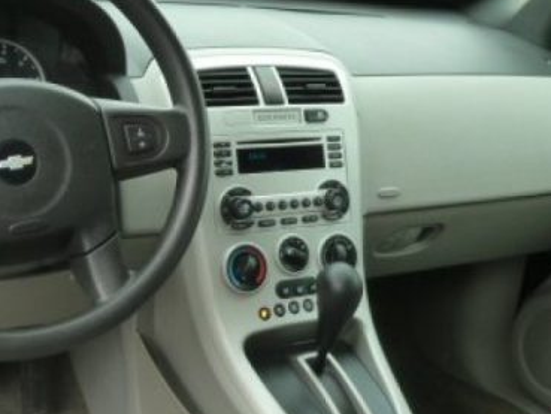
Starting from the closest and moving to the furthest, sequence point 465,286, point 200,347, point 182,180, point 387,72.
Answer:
point 182,180, point 200,347, point 387,72, point 465,286

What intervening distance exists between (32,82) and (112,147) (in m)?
0.14

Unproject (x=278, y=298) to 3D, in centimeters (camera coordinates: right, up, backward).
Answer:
(0, -17, -166)

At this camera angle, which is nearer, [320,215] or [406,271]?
[320,215]

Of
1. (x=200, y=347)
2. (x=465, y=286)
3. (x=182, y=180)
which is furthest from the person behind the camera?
(x=465, y=286)

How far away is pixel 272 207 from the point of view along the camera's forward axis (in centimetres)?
167

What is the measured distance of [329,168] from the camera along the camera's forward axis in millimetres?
1753

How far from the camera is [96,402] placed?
81.5 inches

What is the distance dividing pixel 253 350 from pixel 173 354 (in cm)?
17

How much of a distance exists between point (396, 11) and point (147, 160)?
1329mm

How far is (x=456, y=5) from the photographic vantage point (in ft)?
8.44

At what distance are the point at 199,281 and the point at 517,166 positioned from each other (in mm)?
889

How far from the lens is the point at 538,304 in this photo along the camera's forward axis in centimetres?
252

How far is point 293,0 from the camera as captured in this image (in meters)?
2.38

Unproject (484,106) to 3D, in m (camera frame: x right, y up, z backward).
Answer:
(0.46, 0.22, -2.08)

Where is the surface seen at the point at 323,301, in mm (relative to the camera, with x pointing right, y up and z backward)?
(81, -162, -1580)

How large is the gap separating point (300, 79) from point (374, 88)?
223 millimetres

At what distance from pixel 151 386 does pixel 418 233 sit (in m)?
0.74

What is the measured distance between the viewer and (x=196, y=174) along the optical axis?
1335 mm

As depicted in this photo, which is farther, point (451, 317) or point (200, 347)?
point (451, 317)

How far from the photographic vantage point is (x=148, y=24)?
4.32ft

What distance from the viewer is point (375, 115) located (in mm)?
1921
